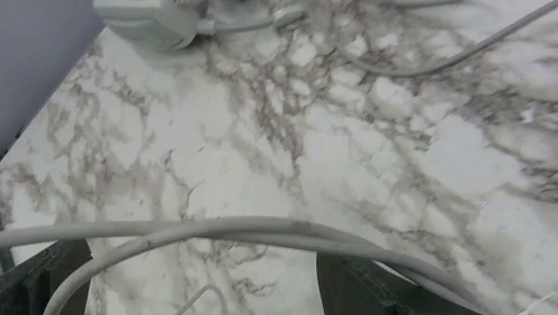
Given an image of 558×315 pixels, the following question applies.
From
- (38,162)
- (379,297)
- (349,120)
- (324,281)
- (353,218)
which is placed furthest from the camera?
(38,162)

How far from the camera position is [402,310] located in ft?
0.29

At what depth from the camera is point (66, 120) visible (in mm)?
539

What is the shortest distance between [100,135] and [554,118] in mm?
404

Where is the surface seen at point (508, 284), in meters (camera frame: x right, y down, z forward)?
(0.120, 0.067, 0.260)

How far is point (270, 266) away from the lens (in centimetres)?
33.0

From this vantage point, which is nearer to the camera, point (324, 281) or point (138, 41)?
point (324, 281)

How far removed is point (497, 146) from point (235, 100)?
0.21 metres

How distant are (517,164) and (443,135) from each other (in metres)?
0.05

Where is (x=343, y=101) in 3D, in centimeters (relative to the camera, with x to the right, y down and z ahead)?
(4.6, -4.0, 35.7)

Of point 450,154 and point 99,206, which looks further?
point 99,206

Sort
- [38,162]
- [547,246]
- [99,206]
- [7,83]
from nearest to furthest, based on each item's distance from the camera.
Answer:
[547,246] → [99,206] → [38,162] → [7,83]

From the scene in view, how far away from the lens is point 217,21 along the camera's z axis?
0.44m

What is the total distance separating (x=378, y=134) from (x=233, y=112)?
5.20 inches

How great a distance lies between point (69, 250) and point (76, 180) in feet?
1.30

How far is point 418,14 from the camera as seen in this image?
14.09 inches

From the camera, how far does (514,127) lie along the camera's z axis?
0.29 m

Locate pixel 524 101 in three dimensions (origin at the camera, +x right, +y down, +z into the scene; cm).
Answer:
(14.2, -3.2, 29.6)

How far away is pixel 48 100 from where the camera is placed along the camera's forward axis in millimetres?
581

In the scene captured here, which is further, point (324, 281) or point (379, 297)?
point (324, 281)

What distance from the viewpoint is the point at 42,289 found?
0.330 ft

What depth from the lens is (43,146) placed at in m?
0.54

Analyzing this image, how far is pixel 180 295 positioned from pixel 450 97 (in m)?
0.24
